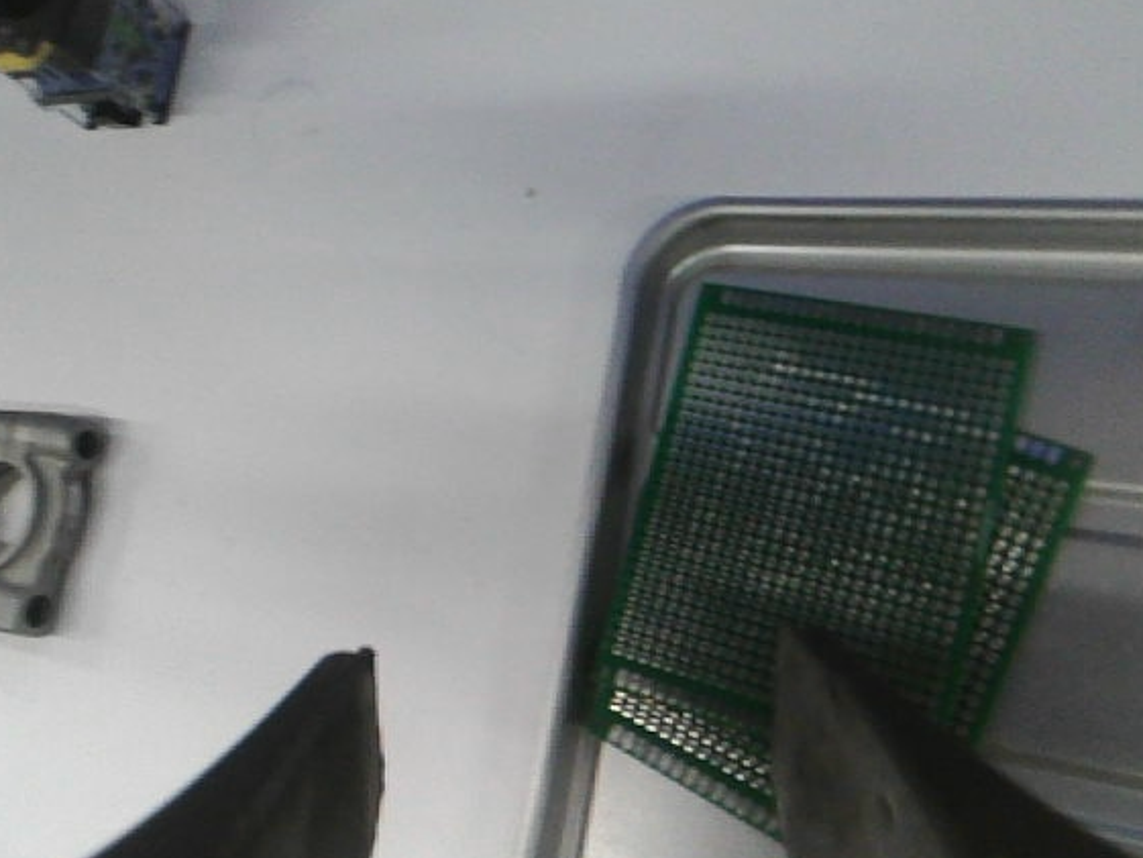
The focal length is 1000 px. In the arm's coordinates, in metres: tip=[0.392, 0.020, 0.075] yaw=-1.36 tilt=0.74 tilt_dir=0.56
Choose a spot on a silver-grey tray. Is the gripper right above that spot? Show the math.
Silver-grey tray: at (1103, 728)
Where the gripper would land: (697, 739)
Gap right in the picture ≈ 0.064 m
Gap up in the picture ≈ 0.001 m
Picture right, in the arm's axes = (cos(yaw), sin(yaw)) = (cos(-1.36), sin(-1.36)) = (0.209, -0.978)
Picture up, in the arm's axes = (-sin(yaw), cos(yaw)) = (0.978, 0.209)
Move = gap right × picture right + gap up × picture up = 0.064 × (0.209, -0.978) + 0.001 × (0.978, 0.209) = (0.014, -0.062) m
Goal = tip + move = (0.392, 0.020) + (0.014, -0.062) = (0.406, -0.042) m
Length of the move = √(0.014² + (-0.062)²) = 0.064 m
Lined up (within 0.02 m)? 0.064 ≥ 0.02, so no
